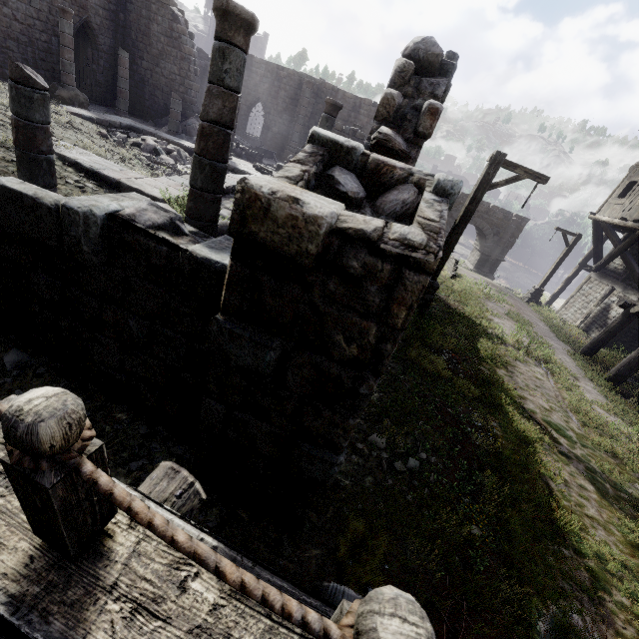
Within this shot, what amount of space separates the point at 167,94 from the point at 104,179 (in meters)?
17.3

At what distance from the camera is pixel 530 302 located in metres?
20.4

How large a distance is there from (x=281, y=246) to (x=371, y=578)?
3443mm

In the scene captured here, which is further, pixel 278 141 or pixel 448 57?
pixel 278 141

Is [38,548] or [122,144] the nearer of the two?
[38,548]

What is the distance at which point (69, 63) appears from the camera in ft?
50.0

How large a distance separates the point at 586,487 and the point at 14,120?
38.2 ft

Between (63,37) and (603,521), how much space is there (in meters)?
24.8

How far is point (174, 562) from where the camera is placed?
4.22 ft

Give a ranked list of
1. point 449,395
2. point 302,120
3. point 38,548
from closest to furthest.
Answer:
point 38,548 < point 449,395 < point 302,120

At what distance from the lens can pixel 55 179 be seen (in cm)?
629

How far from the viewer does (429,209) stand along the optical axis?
93.5 inches

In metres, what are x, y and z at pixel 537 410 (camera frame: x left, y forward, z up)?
(-4.85, 7.10, -2.03)

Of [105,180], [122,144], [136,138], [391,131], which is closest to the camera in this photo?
[391,131]

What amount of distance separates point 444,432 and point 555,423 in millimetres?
3192

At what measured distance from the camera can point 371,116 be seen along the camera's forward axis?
26.8 m

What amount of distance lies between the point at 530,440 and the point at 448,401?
59.5 inches

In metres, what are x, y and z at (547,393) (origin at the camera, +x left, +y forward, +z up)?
(-5.78, 8.09, -1.88)

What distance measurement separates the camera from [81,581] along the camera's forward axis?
116 centimetres

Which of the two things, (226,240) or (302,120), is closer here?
(226,240)

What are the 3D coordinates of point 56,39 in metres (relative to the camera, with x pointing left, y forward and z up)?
(14.01, 17.02, 14.92)

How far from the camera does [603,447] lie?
22.2 feet

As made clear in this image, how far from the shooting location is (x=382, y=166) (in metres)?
2.84
